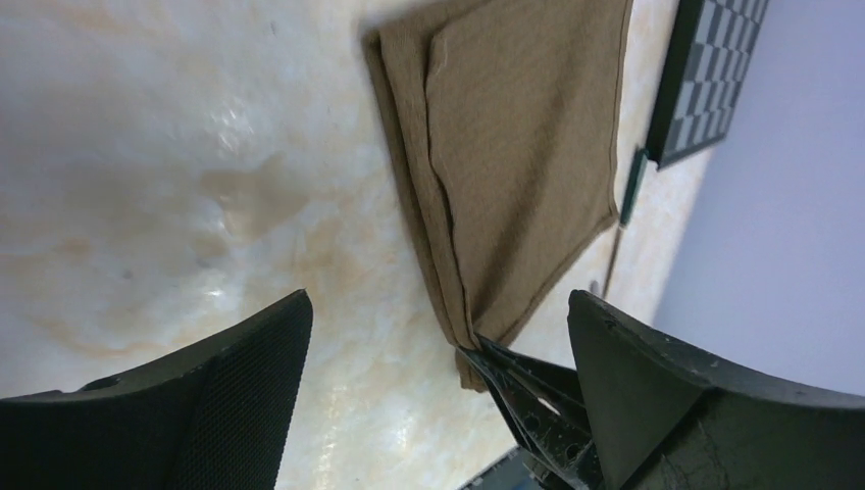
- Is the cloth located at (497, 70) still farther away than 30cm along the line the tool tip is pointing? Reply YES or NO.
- NO.
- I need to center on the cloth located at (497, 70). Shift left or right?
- Right!
